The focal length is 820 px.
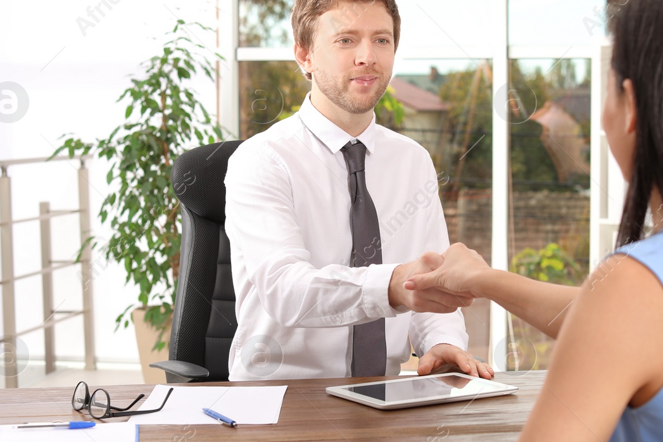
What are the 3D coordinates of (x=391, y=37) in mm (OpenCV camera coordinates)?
(153, -464, 2074)

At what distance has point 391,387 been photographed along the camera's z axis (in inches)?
57.9

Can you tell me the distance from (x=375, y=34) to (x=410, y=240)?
1.70 ft

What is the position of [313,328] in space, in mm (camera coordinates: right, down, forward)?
(-41, 247, 1887)

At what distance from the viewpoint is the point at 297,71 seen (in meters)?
4.30

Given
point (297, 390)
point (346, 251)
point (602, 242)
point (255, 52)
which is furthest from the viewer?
point (255, 52)

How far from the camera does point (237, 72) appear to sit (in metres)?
4.48

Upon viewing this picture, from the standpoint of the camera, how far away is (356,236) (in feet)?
6.18

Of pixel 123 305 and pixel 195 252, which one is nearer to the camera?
pixel 195 252

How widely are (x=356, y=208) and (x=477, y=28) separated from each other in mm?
2532

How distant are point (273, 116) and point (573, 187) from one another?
1645 millimetres

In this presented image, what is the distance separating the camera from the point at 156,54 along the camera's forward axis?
14.3 feet

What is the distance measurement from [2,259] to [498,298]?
353 centimetres

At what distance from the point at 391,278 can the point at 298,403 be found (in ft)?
1.07

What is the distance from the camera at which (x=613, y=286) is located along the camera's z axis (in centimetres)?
76

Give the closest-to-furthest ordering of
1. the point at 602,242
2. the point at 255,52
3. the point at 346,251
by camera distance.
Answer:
1. the point at 346,251
2. the point at 602,242
3. the point at 255,52

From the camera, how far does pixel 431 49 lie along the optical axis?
165 inches

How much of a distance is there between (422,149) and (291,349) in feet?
2.20

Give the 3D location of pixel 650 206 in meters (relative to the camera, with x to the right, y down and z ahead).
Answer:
(0.35, -0.02, 0.89)

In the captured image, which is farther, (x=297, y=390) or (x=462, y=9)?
(x=462, y=9)

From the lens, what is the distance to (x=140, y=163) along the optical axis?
3789 mm

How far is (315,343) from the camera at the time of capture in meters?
1.88

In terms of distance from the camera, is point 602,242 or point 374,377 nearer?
point 374,377
